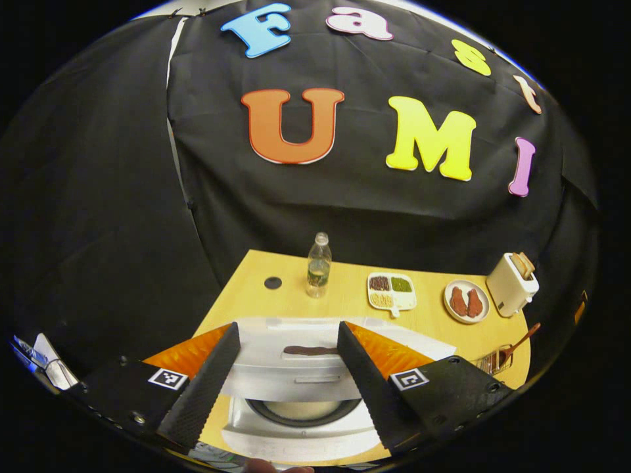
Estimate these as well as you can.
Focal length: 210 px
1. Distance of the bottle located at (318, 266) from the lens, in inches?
19 inches
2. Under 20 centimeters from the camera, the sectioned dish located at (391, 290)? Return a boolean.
false
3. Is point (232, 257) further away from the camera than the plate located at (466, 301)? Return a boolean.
true
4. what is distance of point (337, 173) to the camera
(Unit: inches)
24 inches
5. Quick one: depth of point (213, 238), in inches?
31 inches
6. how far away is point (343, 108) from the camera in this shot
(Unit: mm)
492 millimeters
